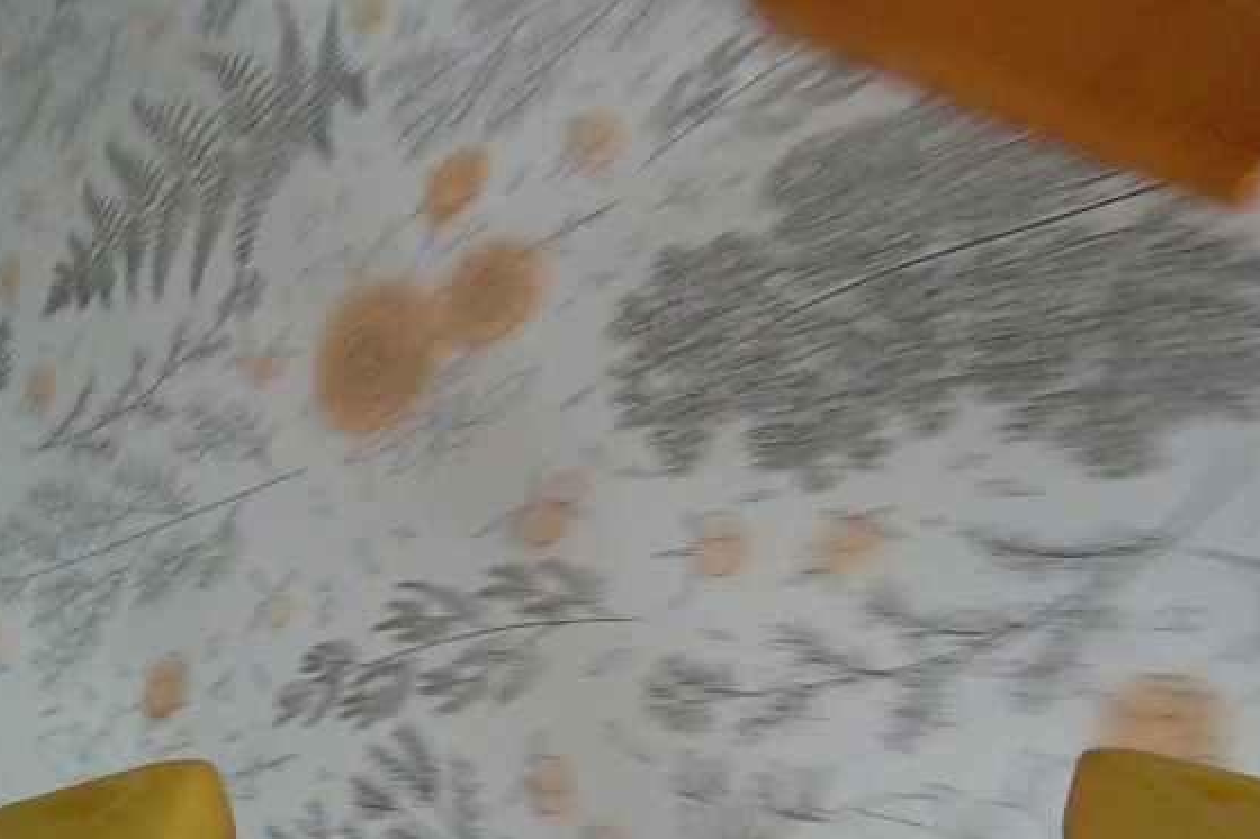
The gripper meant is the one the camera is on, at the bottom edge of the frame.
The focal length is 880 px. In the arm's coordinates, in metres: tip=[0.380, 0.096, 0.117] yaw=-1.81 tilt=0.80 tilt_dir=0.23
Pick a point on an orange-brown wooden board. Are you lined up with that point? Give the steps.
Orange-brown wooden board: pixel (1168, 50)
Spot straight below the gripper: (851, 747)
Error right in the picture ≈ 0.075 m
Error up in the picture ≈ 0.131 m
Picture right, in the arm's axes = (cos(yaw), sin(yaw)) = (cos(-1.81), sin(-1.81)) = (-0.237, -0.972)
Picture up, in the arm's axes = (-sin(yaw), cos(yaw)) = (0.972, -0.237)
Move = error right * picture right + error up * picture up = 0.075 * (-0.237, -0.972) + 0.131 * (0.972, -0.237) = (0.110, -0.104) m
Target = tip + move = (0.380, 0.096) + (0.110, -0.104) = (0.490, -0.008) m
Length of the move = sqrt(0.110^2 + (-0.104)^2) = 0.151 m
Lined up (within 0.02 m)? 0.151 >= 0.02, so no
